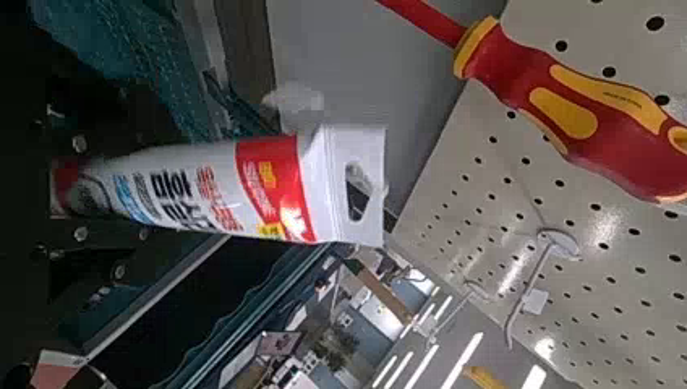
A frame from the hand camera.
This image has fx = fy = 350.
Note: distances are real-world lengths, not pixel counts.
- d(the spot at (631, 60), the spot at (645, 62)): 0.6 centimetres
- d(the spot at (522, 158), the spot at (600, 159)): 14.3 centimetres
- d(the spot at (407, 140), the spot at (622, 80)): 21.9 centimetres
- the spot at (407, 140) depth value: 39.3 centimetres
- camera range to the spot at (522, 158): 26.8 centimetres
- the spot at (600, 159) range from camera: 13.1 centimetres
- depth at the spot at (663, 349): 30.4 centimetres
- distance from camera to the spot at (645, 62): 17.8 centimetres
